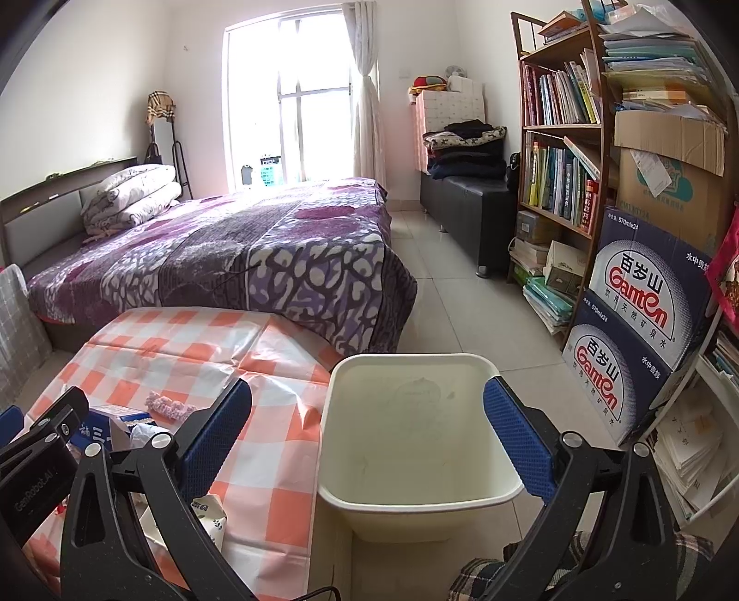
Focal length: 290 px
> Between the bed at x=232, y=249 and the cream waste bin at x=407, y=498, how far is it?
23.4 in
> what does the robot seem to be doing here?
it looks like it's clearing rubbish off the table into the open container next to it.
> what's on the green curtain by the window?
the curtain by the window isn't green, it's a plain pale greyish one.
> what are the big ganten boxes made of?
they look like they're made of cardboard.
